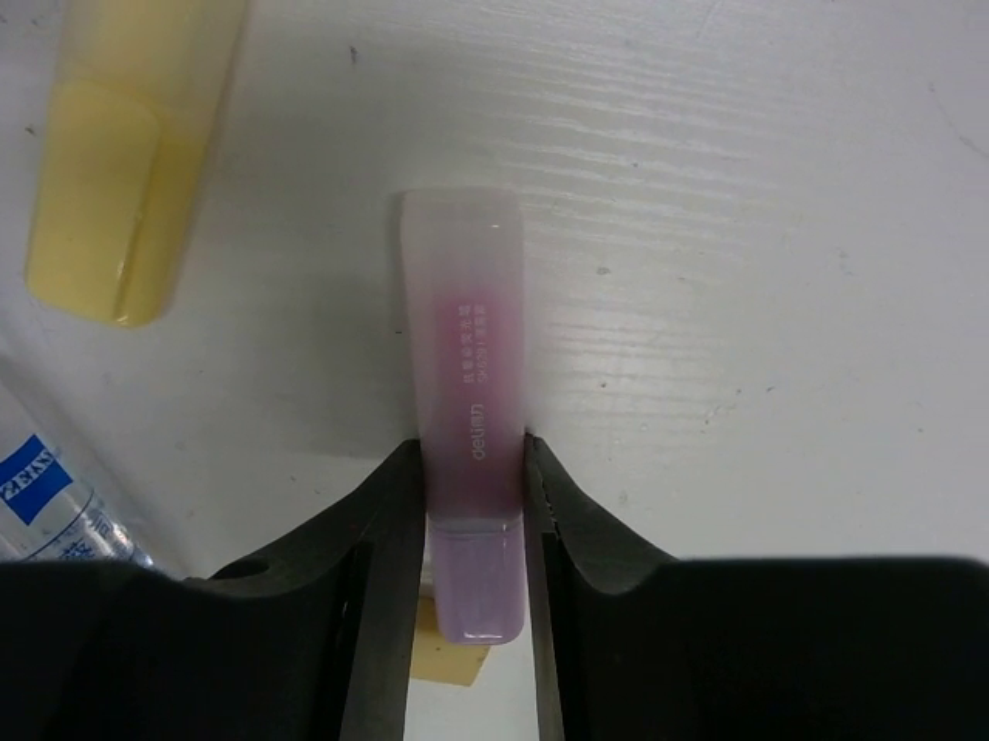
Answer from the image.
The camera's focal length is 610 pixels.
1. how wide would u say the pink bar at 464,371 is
About 2.4 cm
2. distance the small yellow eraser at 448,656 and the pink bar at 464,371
About 9.3 cm
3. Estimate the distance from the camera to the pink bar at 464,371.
About 13.3 cm
